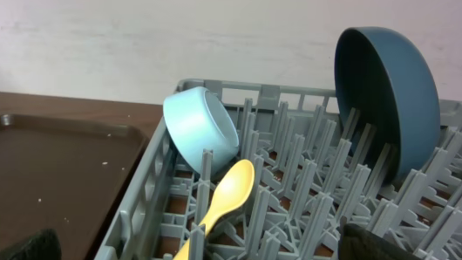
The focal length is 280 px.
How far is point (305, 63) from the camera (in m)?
0.553
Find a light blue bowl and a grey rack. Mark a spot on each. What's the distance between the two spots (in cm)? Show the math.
Light blue bowl: at (200, 127), depth ≈ 31.7 cm
Grey rack: at (295, 144), depth ≈ 33.4 cm
Difference in the image plane ≈ 11.4 cm
Depth difference = 33.4 - 31.7 = 1.7 cm
Total distance = √(difference in the image plane² + depth difference²) = √(11.4² + 1.7²) = 11.5 cm
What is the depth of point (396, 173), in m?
0.299
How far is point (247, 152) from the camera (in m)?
0.407
